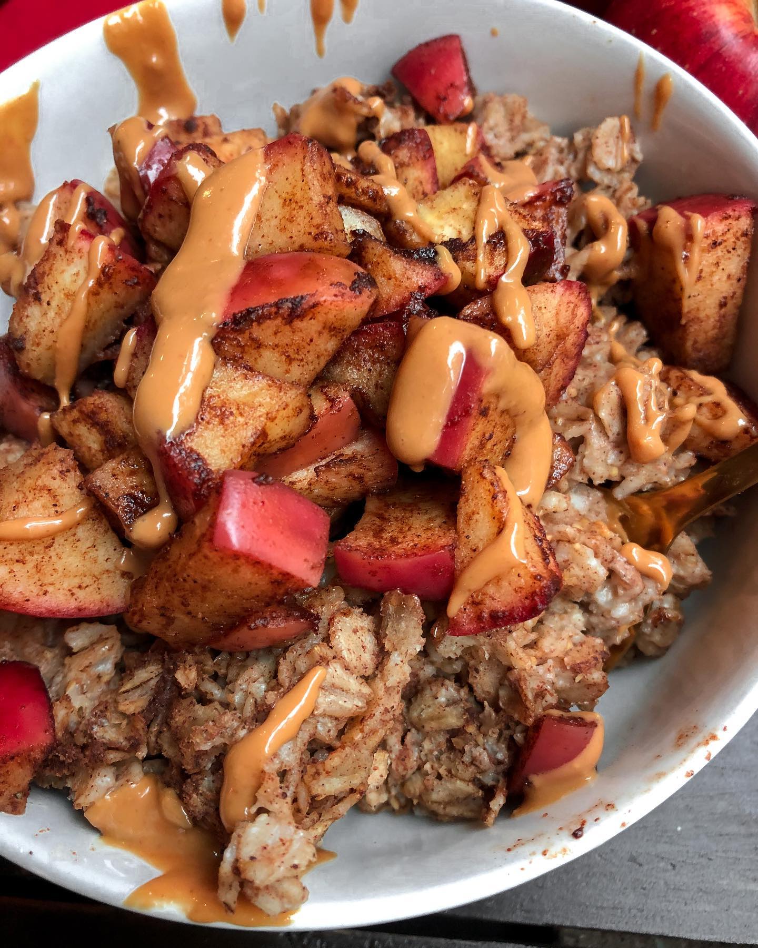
### Can you tell how far the diced apple piece at (230,560) is from the camera?
6.2 inches from the camera.

### depth from camera for the red apple skin at (272,525)
About 6.3 inches from the camera.

### Please compute the straight-line distance between the peanut butter drizzle at (191,319) and the diced apple piece at (230,560).
Around 1.5 inches, point to point.

### please estimate depth for the peanut butter drizzle at (191,319)
It's roughly 6.5 inches from the lens.

### So how far away from us is the spot at pixel (276,252) in this picture?
Depth: 6.9 inches.

